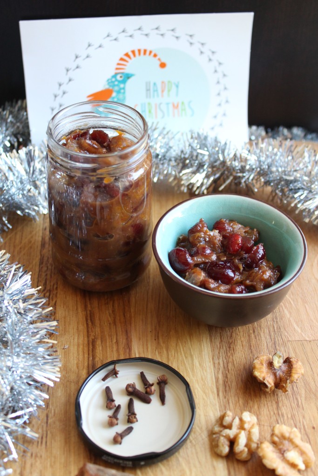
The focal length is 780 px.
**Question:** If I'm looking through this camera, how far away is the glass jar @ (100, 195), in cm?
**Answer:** Around 48.7 cm.

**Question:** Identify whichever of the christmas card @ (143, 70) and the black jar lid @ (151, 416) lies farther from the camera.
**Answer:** The christmas card.

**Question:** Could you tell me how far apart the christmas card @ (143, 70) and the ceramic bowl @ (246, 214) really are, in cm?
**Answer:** Around 16.1 cm.

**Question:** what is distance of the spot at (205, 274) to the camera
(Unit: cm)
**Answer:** Around 49.5 cm.

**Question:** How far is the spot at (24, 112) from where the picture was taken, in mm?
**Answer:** Around 642 mm.

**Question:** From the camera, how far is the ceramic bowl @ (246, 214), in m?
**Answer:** Around 0.537 m.

